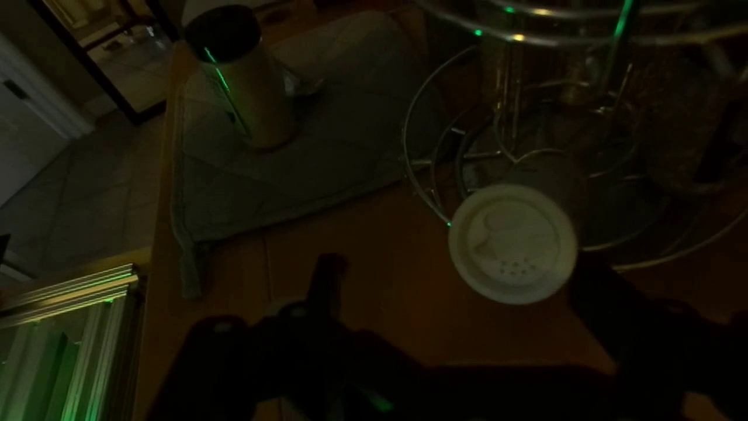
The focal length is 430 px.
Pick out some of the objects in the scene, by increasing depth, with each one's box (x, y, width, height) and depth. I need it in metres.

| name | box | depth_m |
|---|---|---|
| cylindrical container | [449, 150, 138, 154] | 0.123 |
| cylindrical container | [185, 5, 110, 144] | 0.269 |
| gray quilted mat | [172, 12, 275, 284] | 0.303 |
| white door | [0, 80, 68, 126] | 1.779 |
| black framed mirror | [27, 0, 150, 125] | 2.252 |

